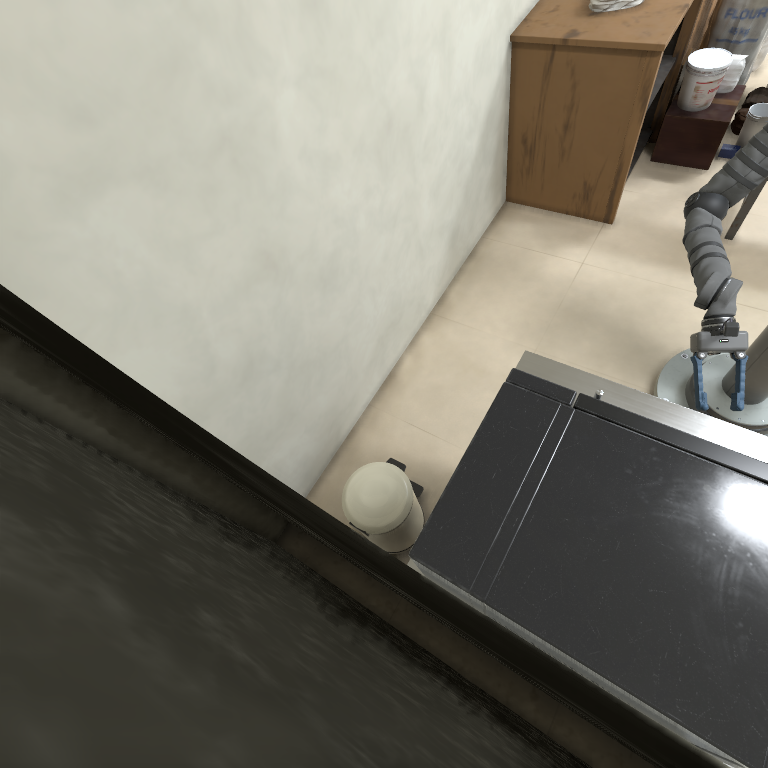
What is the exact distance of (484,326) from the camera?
226.3 cm

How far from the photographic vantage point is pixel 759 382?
156.9 centimetres

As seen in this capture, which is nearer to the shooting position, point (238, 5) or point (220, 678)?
point (220, 678)

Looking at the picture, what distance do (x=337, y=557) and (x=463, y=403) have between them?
0.86 meters

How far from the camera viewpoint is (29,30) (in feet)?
2.23

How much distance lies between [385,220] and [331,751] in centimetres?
163.5

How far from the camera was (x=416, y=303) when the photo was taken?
219.0 centimetres

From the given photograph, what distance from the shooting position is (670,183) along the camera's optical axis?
2.51 metres

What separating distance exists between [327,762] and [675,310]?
2365mm

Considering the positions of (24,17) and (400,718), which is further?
(24,17)

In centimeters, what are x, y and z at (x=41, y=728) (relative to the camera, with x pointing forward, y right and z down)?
(15.4, -11.7, 11.7)

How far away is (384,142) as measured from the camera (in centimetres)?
150.5

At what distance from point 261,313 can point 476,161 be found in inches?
56.40

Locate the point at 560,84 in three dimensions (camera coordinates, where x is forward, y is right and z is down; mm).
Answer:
(2023, 787, -1336)

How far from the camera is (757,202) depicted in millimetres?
2325

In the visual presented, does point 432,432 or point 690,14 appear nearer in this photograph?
point 432,432

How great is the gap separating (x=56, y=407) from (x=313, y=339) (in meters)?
0.81

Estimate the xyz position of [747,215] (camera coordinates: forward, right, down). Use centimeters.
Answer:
(229.6, 184.0, -85.3)

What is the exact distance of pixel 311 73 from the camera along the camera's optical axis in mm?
1148

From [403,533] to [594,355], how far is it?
3.936 feet

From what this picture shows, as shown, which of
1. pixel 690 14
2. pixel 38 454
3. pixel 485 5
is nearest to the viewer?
pixel 38 454

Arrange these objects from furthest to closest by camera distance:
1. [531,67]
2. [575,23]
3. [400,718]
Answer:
[531,67] > [575,23] > [400,718]

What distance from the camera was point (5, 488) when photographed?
14.47 inches
